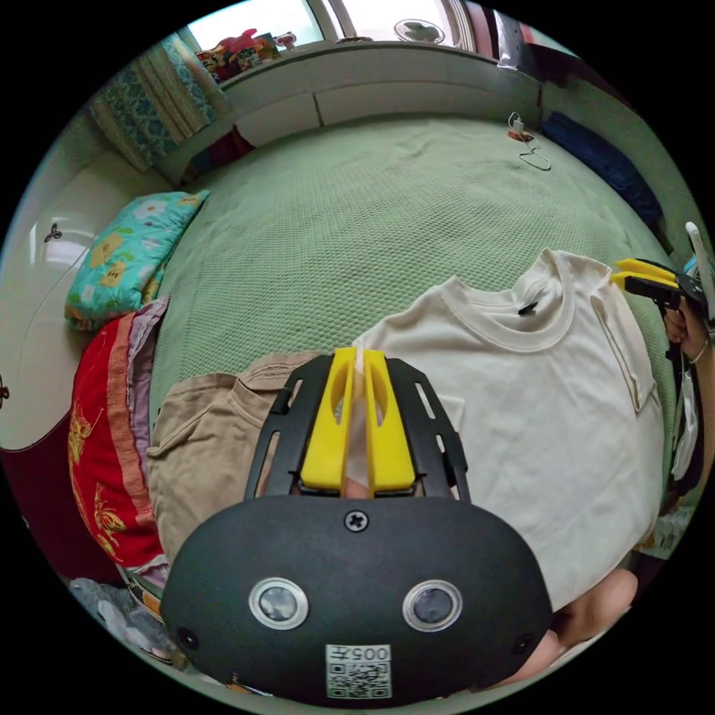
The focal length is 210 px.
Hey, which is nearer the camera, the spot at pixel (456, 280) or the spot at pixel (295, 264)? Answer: the spot at pixel (456, 280)
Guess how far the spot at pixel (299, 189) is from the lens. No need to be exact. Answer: roughly 411 millimetres
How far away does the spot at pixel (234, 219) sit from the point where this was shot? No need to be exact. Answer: roughly 435 millimetres
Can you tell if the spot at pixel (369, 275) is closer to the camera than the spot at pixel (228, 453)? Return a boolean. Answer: false
